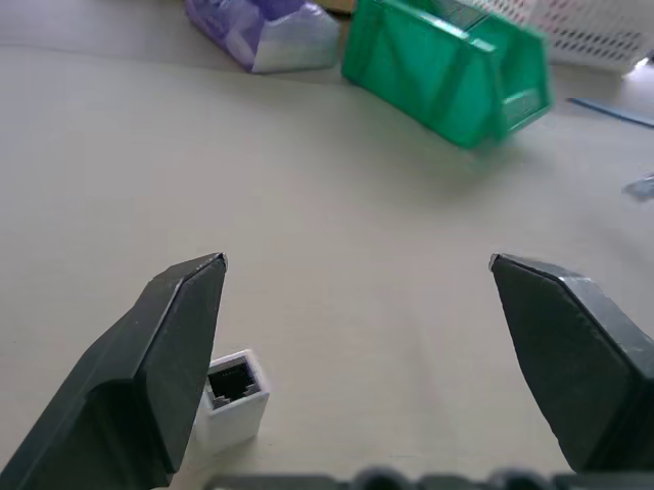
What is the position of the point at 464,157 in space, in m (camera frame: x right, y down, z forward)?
(0.116, -0.075, 0.338)

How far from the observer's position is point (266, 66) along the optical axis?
34.8 cm

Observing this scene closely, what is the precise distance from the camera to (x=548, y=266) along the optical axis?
0.086m

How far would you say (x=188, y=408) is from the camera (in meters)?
0.076

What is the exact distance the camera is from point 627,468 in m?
0.063

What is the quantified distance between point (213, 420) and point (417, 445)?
3.06 inches

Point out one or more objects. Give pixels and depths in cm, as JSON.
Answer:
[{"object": "tiny white boxy plastic coupler", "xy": [232, 399], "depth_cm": 12.9}]

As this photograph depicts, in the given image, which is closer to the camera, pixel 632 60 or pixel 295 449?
pixel 295 449

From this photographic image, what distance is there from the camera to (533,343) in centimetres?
8.4

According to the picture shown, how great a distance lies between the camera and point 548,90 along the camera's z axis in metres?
0.346

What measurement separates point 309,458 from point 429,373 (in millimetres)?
62

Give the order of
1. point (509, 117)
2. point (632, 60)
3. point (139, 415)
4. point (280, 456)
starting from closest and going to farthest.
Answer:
point (139, 415) → point (280, 456) → point (509, 117) → point (632, 60)

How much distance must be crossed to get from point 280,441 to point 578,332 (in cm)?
10.9

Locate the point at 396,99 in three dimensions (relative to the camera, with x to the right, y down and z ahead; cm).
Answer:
(6.3, -13.2, 35.9)

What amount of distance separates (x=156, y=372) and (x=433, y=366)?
13.7 centimetres

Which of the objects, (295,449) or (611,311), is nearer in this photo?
(611,311)

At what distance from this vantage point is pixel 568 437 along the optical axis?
7.3 centimetres

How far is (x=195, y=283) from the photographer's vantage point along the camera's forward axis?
81 millimetres
